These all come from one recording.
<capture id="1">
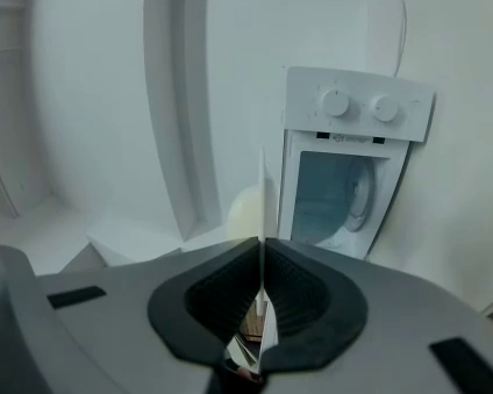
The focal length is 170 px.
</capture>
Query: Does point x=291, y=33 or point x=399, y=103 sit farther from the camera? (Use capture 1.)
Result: The farther one is point x=291, y=33.
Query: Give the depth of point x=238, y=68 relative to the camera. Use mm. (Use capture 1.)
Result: The camera is 498 millimeters from point x=238, y=68.
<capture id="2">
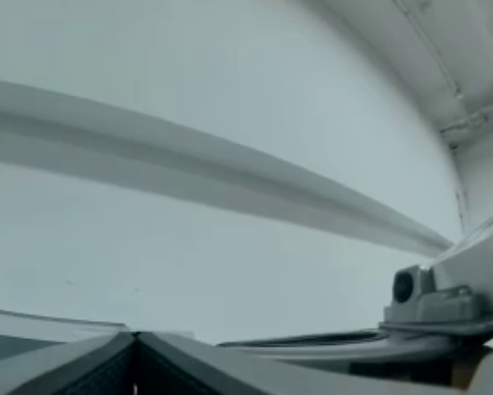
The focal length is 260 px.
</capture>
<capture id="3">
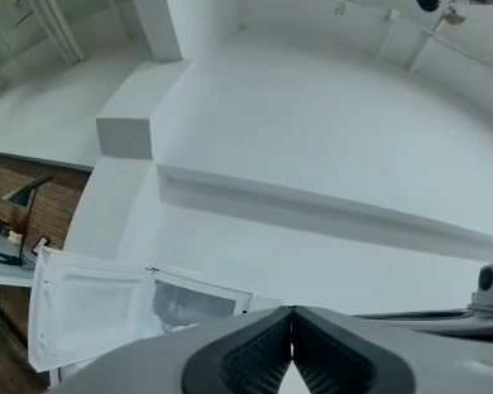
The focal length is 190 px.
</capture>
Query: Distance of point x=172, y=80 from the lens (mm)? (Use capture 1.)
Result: It's 570 millimeters away.
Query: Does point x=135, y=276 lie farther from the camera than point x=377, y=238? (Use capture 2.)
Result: no
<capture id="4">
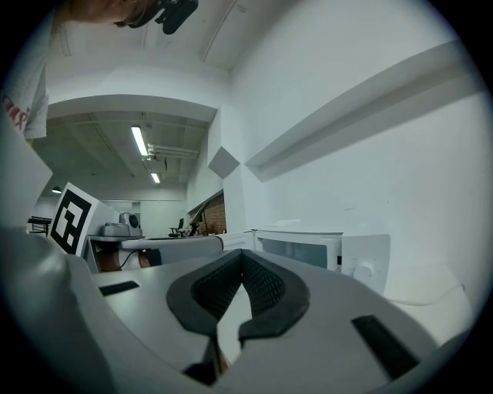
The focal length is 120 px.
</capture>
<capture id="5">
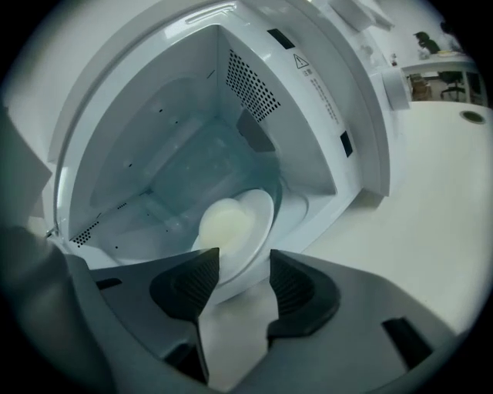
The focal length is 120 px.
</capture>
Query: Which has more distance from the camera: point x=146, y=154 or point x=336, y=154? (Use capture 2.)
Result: Point x=336, y=154 lies farther out.
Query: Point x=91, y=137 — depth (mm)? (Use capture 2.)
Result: It's about 633 millimeters away.
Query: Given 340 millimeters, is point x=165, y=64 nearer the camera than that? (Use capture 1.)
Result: no
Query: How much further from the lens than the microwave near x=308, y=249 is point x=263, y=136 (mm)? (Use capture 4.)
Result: Point x=263, y=136 is farther by 187 millimeters.
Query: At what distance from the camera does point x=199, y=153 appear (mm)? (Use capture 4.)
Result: The camera is 2809 millimeters from point x=199, y=153.
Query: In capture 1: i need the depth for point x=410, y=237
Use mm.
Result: It's about 253 millimeters away.
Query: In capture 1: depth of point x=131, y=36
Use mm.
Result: Estimated at 375 millimeters.
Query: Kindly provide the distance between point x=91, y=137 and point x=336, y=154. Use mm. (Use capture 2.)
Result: Around 957 millimeters.
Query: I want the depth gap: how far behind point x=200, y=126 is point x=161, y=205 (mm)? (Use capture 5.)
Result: Roughly 56 millimeters farther from the camera.
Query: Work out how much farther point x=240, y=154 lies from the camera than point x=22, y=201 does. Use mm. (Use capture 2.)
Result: Point x=240, y=154 is farther by 369 millimeters.
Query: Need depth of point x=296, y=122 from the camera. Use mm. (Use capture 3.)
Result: I'd estimate 1020 millimeters.
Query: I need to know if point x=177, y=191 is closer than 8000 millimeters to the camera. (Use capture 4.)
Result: yes
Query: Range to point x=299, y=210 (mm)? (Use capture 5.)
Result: About 118 millimeters from the camera.
